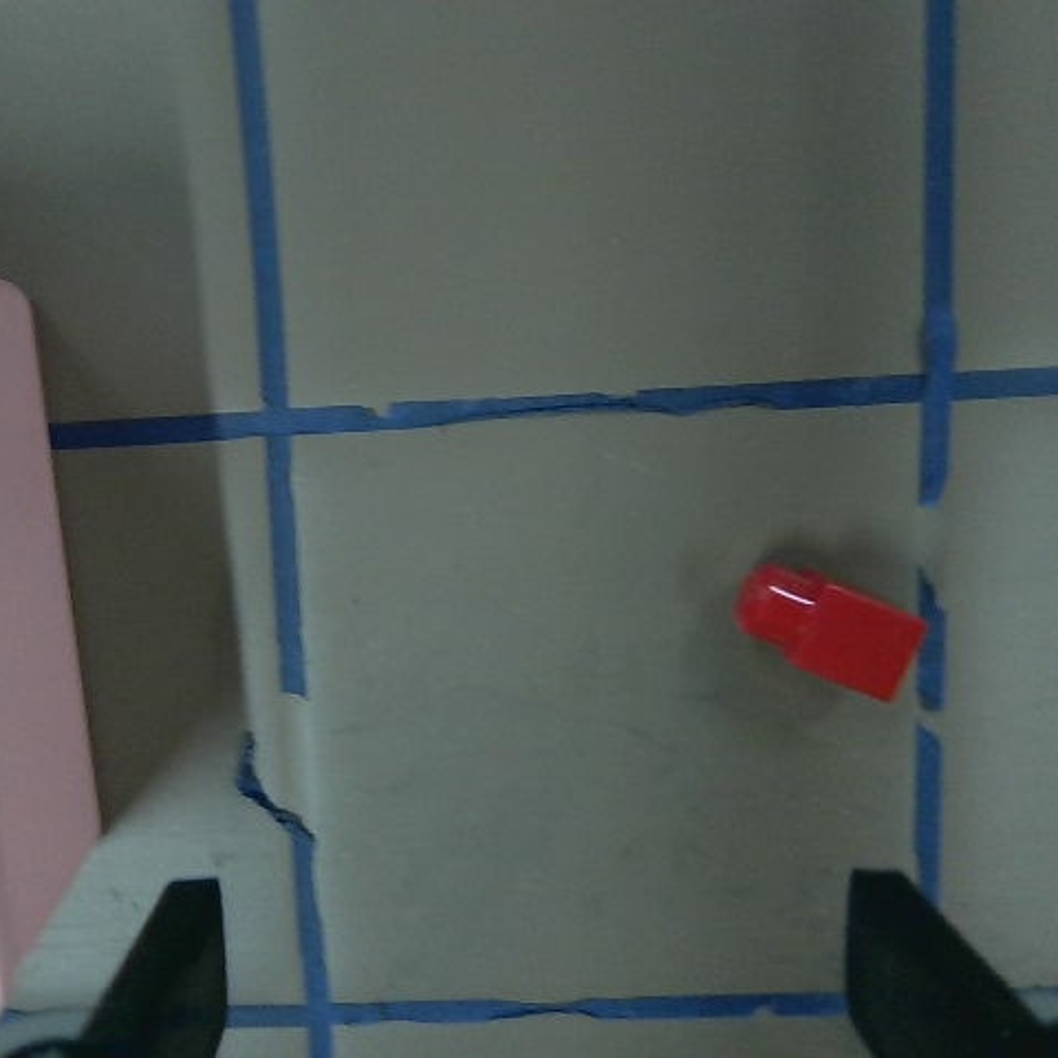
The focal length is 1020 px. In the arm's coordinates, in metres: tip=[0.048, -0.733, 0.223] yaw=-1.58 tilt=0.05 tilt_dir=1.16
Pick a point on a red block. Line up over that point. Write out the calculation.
Red block: pixel (838, 633)
Where the gripper would land: (518, 637)
Gap right in the image ~ 0.107 m
Gap up in the image ~ 0.006 m
Image right, in the arm's axes = (cos(yaw), sin(yaw)) = (cos(-1.58), sin(-1.58)) = (-0.009, -1.000)
Image up, in the arm's axes = (-sin(yaw), cos(yaw)) = (1.000, -0.009)
Move = gap right * image right + gap up * image up = 0.107 * (-0.009, -1.000) + 0.006 * (1.000, -0.009) = (0.005, -0.107) m
Target = tip + move = (0.048, -0.733) + (0.005, -0.107) = (0.053, -0.840) m
Length of the move = sqrt(0.005**2 + (-0.107)**2) = 0.107 m
Lined up to begin with (within 0.02 m)? 0.107 >= 0.02, so no
